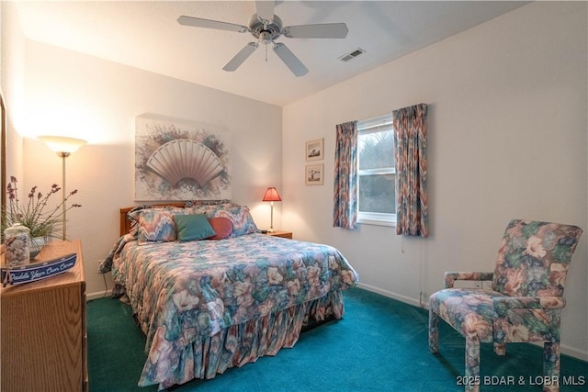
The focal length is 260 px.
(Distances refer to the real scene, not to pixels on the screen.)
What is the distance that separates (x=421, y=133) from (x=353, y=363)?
7.28 ft

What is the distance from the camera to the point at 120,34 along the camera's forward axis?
2.52 metres

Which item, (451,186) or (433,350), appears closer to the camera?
(433,350)

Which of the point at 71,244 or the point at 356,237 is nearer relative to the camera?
the point at 71,244

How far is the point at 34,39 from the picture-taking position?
262 centimetres

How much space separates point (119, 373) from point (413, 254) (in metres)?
2.77

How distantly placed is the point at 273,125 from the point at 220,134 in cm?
103

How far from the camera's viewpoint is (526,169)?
2.17 meters

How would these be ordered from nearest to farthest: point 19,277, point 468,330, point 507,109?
point 19,277 < point 468,330 < point 507,109

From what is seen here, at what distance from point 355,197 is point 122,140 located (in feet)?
9.67

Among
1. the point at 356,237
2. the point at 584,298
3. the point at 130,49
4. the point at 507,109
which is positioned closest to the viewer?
the point at 584,298

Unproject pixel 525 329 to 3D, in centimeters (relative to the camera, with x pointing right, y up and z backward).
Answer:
(136, -78, -155)

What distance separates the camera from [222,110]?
12.9ft

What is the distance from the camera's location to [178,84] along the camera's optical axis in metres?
3.53

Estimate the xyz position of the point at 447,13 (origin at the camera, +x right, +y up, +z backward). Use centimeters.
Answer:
(131, 156, -225)

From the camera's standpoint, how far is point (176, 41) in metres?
2.63

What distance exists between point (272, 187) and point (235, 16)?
101 inches

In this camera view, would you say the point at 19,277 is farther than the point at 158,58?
No

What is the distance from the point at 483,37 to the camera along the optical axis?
94.0 inches

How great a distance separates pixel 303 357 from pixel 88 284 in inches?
101

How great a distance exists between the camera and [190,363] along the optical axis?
5.43 ft

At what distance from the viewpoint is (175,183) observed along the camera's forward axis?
3.47 meters

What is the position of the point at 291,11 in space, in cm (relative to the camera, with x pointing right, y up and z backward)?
(-2, 155, -221)
